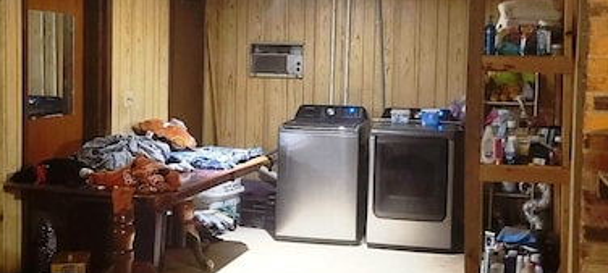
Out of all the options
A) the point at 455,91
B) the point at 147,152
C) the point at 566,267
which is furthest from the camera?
the point at 455,91

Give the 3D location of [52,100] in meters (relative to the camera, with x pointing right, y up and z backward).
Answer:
(-1.47, 0.21, -4.32)

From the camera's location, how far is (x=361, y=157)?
5.16 m

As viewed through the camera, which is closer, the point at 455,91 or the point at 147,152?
the point at 147,152

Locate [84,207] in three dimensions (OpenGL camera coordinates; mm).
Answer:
(-1217, -393, -4130)

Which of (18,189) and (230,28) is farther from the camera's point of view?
(230,28)

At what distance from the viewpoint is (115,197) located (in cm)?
364

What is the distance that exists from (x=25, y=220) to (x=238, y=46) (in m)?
2.56

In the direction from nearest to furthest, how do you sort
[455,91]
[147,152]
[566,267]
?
[566,267] → [147,152] → [455,91]

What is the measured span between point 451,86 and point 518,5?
176 cm

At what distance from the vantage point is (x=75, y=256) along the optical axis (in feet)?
12.8

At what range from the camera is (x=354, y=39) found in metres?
5.68

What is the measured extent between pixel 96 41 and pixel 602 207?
312 centimetres

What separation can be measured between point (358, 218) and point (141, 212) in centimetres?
155

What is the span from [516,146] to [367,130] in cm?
175

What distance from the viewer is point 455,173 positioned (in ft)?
16.2

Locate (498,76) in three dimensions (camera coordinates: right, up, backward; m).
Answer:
(1.28, 0.39, -4.72)

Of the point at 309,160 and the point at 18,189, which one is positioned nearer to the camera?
the point at 18,189

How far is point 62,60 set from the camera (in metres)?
4.36

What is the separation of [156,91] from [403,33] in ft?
6.29

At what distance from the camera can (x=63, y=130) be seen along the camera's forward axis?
441 cm

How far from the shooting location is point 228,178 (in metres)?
4.37

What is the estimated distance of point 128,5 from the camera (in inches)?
189
